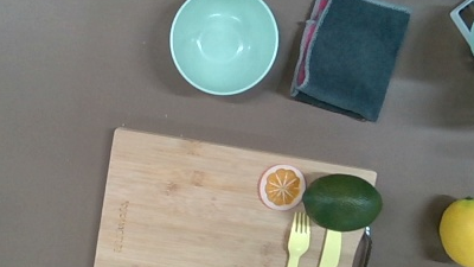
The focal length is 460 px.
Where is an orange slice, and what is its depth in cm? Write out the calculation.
Position in the image: (281, 183)
Opposite edges: (258, 188), (305, 188)
Apparent span = 305 - 258 = 47 px
True span ≈ 5.7 cm
Distance from the camera = focal length × true span / apparent span = 460 × 5.7 / 47 = 55.8 cm
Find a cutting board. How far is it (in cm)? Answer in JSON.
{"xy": [192, 254], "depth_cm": 58.0}
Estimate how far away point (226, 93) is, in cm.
51.6
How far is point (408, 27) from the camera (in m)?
0.558
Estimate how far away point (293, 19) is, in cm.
55.7
